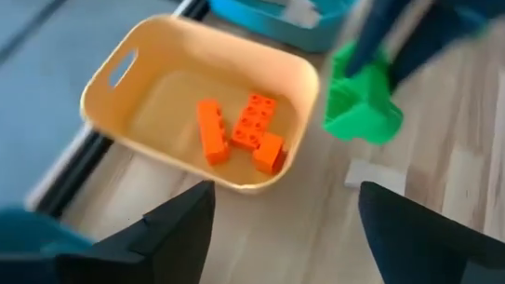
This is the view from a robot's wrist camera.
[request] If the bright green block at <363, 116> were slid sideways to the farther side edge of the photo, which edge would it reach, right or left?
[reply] Left
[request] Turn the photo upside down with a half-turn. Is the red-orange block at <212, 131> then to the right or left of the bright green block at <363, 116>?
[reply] Right
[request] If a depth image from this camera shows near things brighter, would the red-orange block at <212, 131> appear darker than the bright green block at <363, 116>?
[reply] Yes
